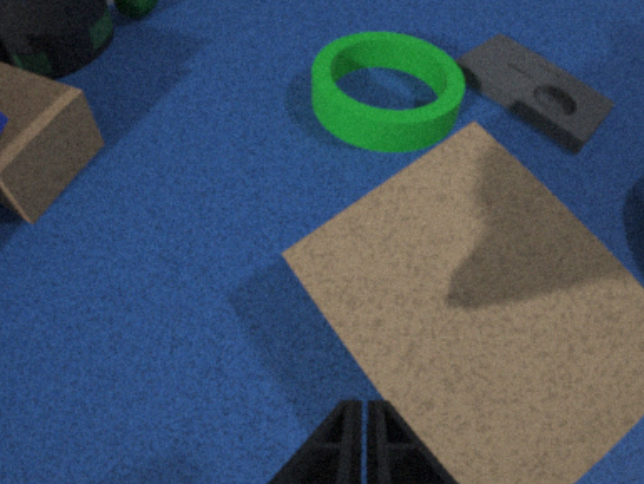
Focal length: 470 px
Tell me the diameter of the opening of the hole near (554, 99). ~3 centimeters
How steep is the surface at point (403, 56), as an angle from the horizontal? ~90°
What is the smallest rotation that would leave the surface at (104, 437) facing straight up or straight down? ~0°
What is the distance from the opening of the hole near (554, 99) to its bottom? ~1 centimeter
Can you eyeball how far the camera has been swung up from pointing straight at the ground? ~33°
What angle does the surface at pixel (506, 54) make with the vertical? ~90°
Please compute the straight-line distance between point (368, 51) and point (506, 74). ~10 centimeters
